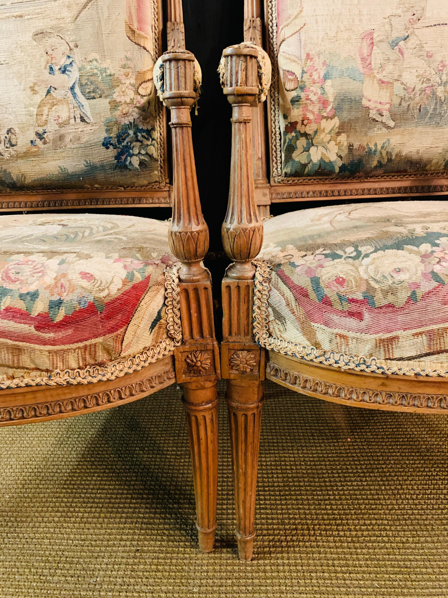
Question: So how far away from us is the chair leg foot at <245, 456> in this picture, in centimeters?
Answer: 83.6

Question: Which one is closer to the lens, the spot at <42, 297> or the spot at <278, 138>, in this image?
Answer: spot at <42, 297>

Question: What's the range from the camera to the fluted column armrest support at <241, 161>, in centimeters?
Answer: 71.1

